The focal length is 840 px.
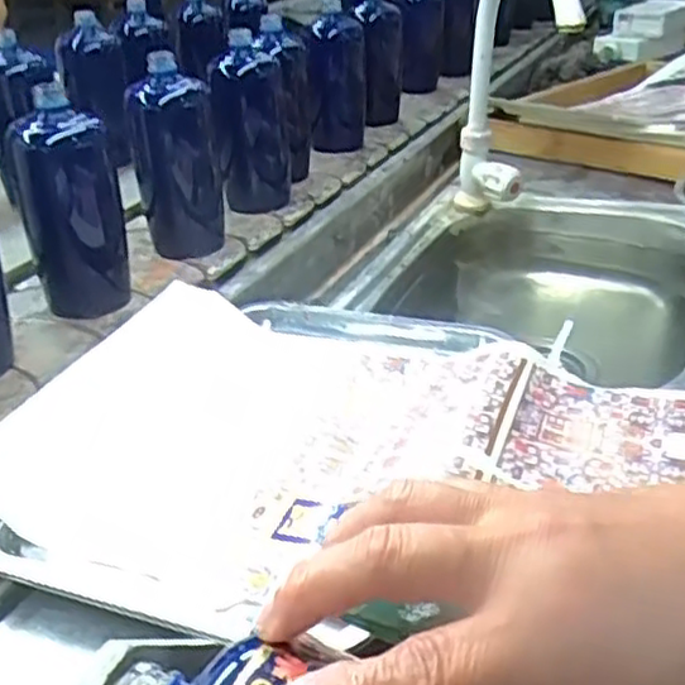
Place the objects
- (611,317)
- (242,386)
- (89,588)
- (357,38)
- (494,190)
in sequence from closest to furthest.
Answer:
(89,588), (242,386), (611,317), (494,190), (357,38)

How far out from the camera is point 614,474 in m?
0.53

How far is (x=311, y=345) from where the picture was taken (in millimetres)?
717

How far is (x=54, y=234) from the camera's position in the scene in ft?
2.42

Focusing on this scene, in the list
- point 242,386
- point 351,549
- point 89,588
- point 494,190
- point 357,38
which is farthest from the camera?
point 357,38

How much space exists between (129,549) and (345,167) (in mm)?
722

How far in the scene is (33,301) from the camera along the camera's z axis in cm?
77.2

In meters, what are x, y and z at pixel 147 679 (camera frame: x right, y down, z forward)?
(-0.063, 0.109, 0.271)

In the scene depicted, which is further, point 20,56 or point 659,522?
point 20,56

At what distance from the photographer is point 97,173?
2.382 feet

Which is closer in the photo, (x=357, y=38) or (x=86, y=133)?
(x=86, y=133)

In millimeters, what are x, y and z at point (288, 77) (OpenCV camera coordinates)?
(-66, -325, 1039)

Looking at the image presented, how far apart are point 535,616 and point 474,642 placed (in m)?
0.02

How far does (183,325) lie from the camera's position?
27.63 inches

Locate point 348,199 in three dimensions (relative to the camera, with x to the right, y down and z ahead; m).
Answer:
(0.007, -0.166, 0.977)

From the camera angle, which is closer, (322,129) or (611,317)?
(611,317)

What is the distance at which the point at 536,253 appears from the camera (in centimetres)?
104.7

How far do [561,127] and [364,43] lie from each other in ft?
0.99

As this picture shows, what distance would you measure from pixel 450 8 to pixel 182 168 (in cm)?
80.4

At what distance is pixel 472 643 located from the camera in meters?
0.22

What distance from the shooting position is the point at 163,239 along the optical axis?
888 millimetres

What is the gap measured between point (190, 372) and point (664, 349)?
507mm

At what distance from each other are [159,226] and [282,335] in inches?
9.34
